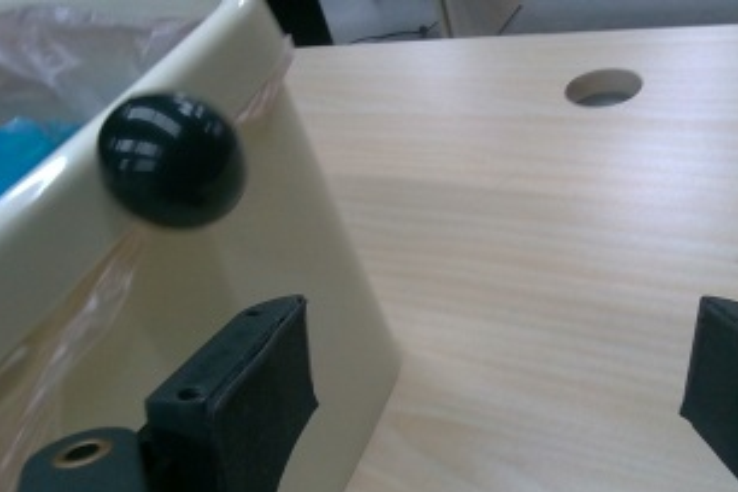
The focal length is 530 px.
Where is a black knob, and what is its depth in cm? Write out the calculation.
Position in the image: (167, 157)
Edges: (158, 95), (184, 227)
Size in pixels = sqrt((184 - 158)**2 + (227 - 95)**2) = 135 px
Physical size ~ 2.5 cm
Distance = focal length * physical size / size in pixels = 530 * 2.5 / 135 = 9.8 cm
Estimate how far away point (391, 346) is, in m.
0.226
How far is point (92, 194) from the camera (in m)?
0.097
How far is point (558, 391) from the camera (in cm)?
20.9
